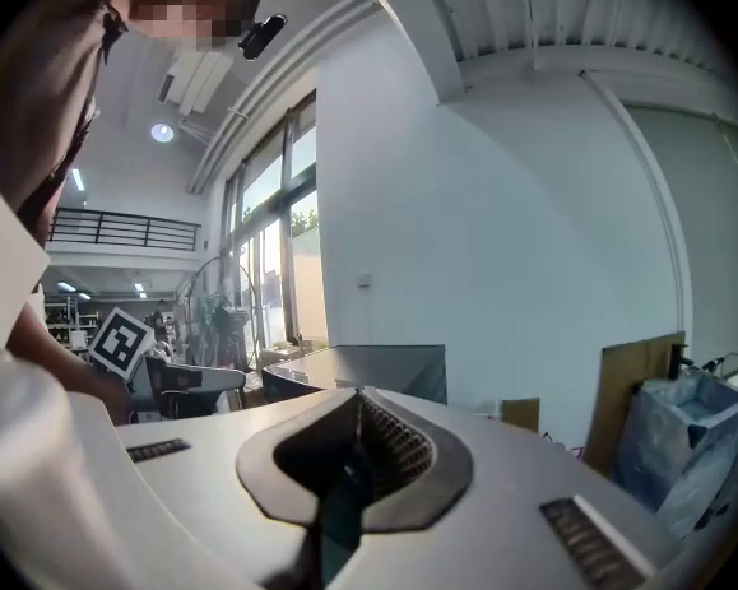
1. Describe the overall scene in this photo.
This is a fisheye view of a bright, high-ceilinged indoor space with white walls and tall windows, seen over a pale gripper with dark parts. A person stands close by on the left, with a railed upper level and cluttered work area behind. A sheet of brown board and a large blue-grey bag are against the wall on the right.
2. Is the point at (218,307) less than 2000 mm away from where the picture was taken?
Yes
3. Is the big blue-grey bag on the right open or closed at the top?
It is open at the top.
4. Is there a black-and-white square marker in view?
Yes, on the left side.
